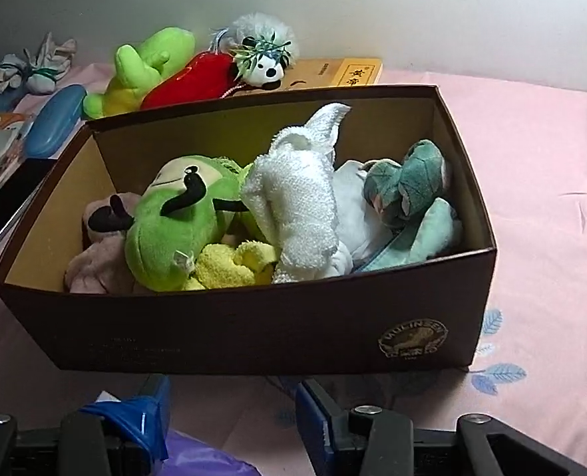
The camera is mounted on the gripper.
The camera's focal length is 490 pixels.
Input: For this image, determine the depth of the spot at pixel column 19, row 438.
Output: About 78 millimeters
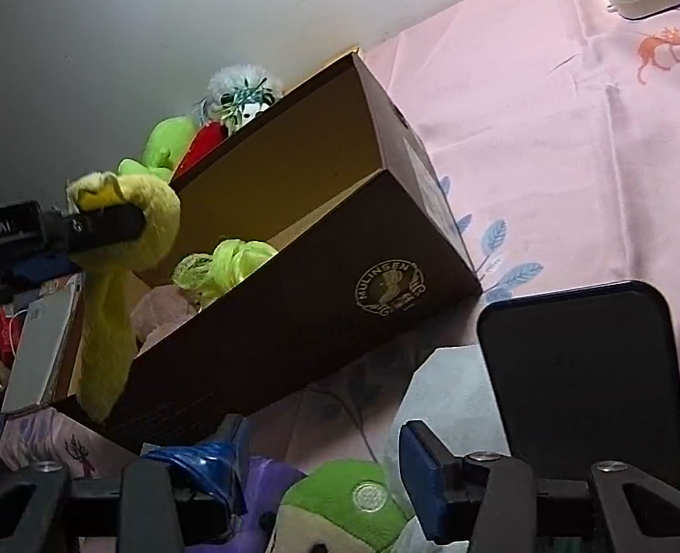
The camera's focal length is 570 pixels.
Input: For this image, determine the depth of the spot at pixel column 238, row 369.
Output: About 388 millimeters
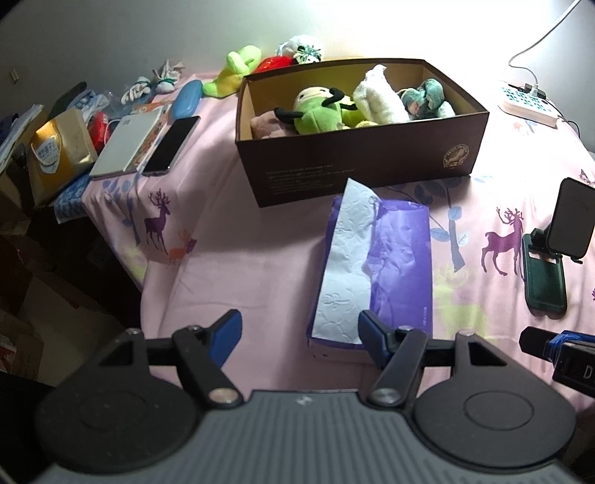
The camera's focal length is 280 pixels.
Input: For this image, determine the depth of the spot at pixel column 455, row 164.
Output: About 335 millimeters
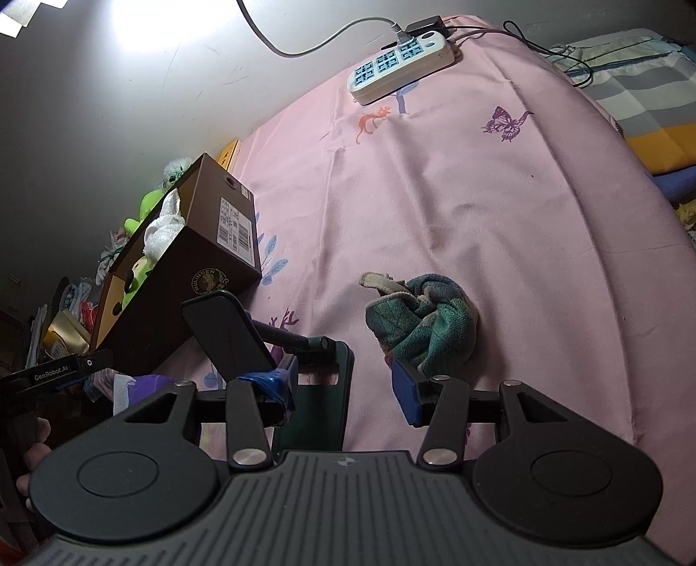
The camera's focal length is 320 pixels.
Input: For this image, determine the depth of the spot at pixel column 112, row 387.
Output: About 657 millimeters
